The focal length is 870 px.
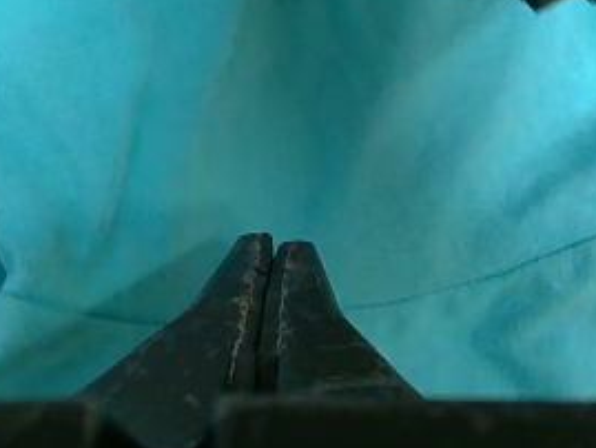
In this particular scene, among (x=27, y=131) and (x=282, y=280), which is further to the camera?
(x=27, y=131)

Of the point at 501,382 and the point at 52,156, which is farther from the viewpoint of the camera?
the point at 501,382

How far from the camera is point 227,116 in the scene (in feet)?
0.552

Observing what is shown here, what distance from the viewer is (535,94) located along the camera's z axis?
21.1 cm

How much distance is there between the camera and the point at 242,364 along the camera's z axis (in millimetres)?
93

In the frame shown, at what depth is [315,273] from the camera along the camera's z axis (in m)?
0.126

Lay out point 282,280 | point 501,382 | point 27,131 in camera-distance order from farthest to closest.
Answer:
point 501,382 → point 27,131 → point 282,280

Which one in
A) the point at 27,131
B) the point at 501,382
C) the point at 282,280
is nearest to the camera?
the point at 282,280

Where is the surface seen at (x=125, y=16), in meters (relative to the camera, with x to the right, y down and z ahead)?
(-0.031, -0.037, 0.153)

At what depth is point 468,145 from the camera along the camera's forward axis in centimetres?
20.0

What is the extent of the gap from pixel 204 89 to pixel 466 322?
0.080 meters

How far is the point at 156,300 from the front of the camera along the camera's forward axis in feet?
0.525

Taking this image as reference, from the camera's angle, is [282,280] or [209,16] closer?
[282,280]

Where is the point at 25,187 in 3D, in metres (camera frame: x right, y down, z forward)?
(-0.045, -0.006, 0.144)

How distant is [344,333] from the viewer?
0.333 feet

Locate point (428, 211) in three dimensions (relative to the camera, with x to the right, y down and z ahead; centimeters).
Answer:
(2.9, -0.3, 19.4)

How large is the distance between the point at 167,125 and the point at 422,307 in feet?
0.233

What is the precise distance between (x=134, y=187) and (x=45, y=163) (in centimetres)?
1.7

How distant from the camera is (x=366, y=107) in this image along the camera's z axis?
0.186 m

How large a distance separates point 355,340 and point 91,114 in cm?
7.3

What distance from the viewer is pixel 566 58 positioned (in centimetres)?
21.7
